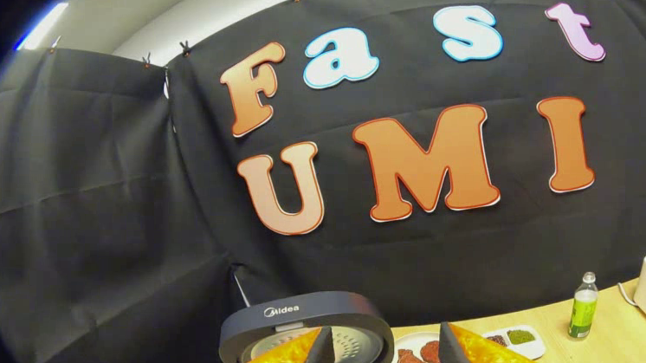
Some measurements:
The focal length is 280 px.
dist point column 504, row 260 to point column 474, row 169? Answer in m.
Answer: Around 0.319 metres
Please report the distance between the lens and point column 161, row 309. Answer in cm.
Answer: Around 67.9 centimetres
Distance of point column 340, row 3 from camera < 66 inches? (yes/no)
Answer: Yes
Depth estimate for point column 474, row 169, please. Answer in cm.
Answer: Around 66.6 centimetres
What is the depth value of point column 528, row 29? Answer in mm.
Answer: Around 565 millimetres
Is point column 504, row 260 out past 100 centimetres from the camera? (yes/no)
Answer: No
